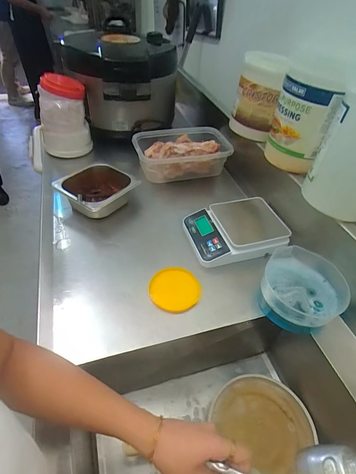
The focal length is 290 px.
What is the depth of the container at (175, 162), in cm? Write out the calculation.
Edges: (138, 159), (233, 148)
Physical span ≈ 30.0 cm
Span in pixels = √((233 - 138)² + (159 - 148)²) = 96 px
Depth = focal length · physical span / span in pixels = 290 · 30.0 / 96 = 90.6 cm
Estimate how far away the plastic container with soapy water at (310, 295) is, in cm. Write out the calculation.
Edges: (258, 296), (350, 296)
Physical span ≈ 18.5 cm
Span in pixels = 350 - 258 = 92 px
Depth = focal length · physical span / span in pixels = 290 · 18.5 / 92 = 58.3 cm
